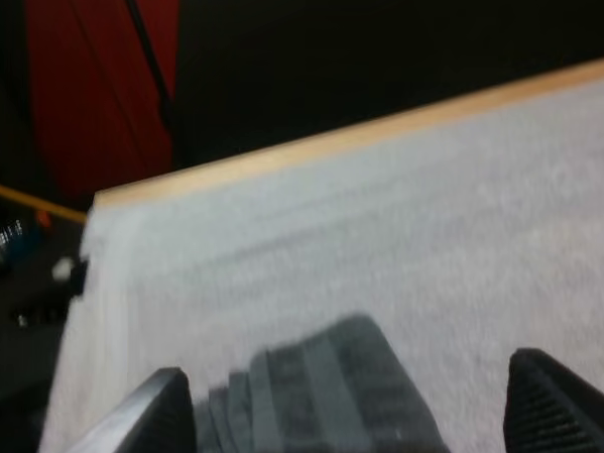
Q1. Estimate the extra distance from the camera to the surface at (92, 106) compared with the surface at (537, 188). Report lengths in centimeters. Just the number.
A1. 66.2

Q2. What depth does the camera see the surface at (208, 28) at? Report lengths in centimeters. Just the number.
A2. 103.9

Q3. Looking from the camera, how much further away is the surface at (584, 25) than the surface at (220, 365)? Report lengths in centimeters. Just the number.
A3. 44.0

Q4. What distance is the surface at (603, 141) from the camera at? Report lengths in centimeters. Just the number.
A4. 57.9

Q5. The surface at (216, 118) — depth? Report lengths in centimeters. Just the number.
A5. 113.4

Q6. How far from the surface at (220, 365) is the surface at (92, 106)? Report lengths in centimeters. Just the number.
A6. 88.7

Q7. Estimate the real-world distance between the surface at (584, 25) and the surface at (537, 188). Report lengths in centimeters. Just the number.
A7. 48.4

